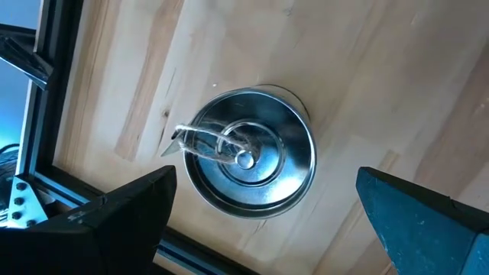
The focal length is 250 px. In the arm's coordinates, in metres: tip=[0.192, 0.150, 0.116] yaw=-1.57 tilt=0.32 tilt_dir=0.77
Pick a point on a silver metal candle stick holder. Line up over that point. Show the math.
Silver metal candle stick holder: pixel (252, 162)
Spot straight below the gripper: (277, 166)
Gap right in the image ~ -0.014 m
Gap up in the image ~ 0.003 m
Image right, in the arm's axes = (cos(yaw), sin(yaw)) = (cos(-1.57), sin(-1.57)) = (0.001, -1.000)
Image up, in the arm's axes = (-sin(yaw), cos(yaw)) = (1.000, 0.001)
Move = gap right * image right + gap up * image up = -0.014 * (0.001, -1.000) + 0.003 * (1.000, 0.001) = (0.003, 0.014) m
New position = tip + move = (0.192, 0.150) + (0.003, 0.014) = (0.195, 0.164) m
Length of the move = sqrt(0.003**2 + 0.014**2) = 0.014 m
Lined up before moving (within 0.02 m)? 0.014 < 0.02, so yes
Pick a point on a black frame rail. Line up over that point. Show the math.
Black frame rail: pixel (46, 84)
Spot straight below the gripper: (277, 166)
Gap right in the image ~ -0.224 m
Gap up in the image ~ 0.058 m
Image right, in the arm's axes = (cos(yaw), sin(yaw)) = (cos(-1.57), sin(-1.57)) = (0.001, -1.000)
Image up, in the arm's axes = (-sin(yaw), cos(yaw)) = (1.000, 0.001)
Move = gap right * image right + gap up * image up = -0.224 * (0.001, -1.000) + 0.058 * (1.000, 0.001) = (0.058, 0.224) m
New position = tip + move = (0.192, 0.150) + (0.058, 0.224) = (0.250, 0.374) m
Length of the move = sqrt(0.058**2 + 0.224**2) = 0.231 m
Lined up before moving (within 0.02 m)? 0.231 >= 0.02, so no
